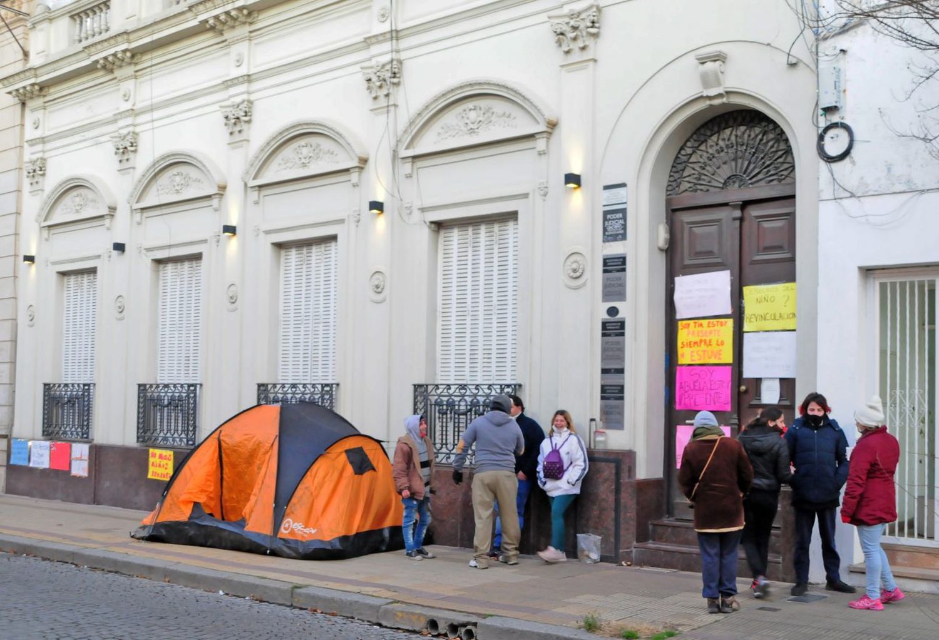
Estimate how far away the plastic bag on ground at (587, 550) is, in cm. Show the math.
Opposite edges: (589, 533), (589, 563)
True size ≈ 31.8 cm
Size in pixels = 563 − 533 = 30 px
Focal length ≈ 1090 px
Depth = focal length × true size ÷ size in pixels = 1090 × 31.8 ÷ 30 = 1155.4 cm
